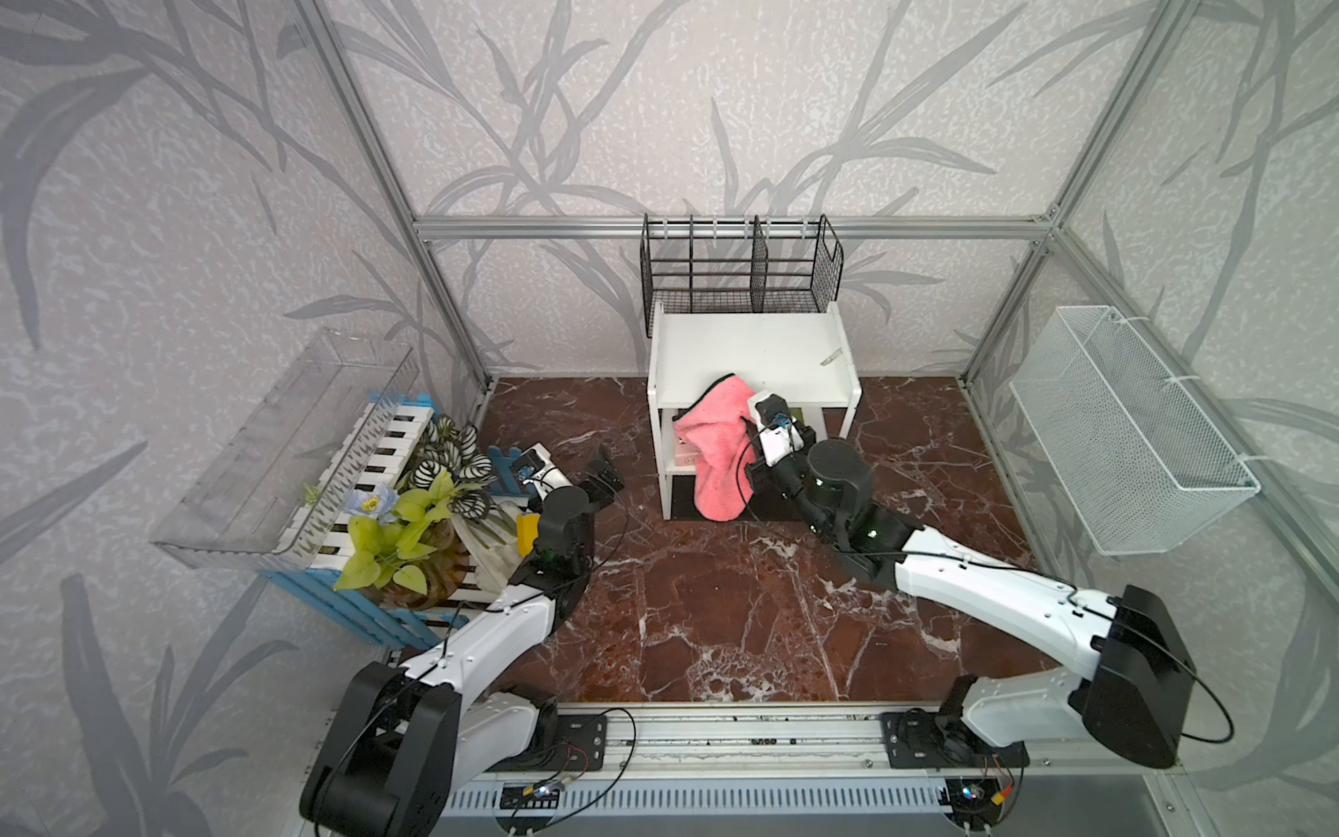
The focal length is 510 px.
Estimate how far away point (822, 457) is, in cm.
55.9
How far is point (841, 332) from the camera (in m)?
0.784
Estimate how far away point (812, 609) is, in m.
0.883
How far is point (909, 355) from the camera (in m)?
1.249
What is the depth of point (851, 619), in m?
0.873
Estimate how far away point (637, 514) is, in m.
1.002
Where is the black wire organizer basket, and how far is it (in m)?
(773, 261), 1.041 m
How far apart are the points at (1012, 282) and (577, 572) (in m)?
1.029
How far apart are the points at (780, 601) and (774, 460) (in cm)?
36.5
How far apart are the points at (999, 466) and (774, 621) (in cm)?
61.4
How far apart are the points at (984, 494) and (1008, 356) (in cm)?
33.9
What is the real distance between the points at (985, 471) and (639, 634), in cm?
76.7
